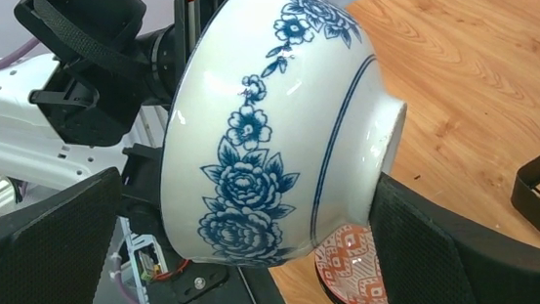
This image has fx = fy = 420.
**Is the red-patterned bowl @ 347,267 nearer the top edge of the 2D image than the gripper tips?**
nope

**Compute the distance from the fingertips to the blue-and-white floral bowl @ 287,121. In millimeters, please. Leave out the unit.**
39

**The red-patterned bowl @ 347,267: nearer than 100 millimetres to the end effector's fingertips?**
nope

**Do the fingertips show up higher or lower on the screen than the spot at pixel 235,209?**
higher

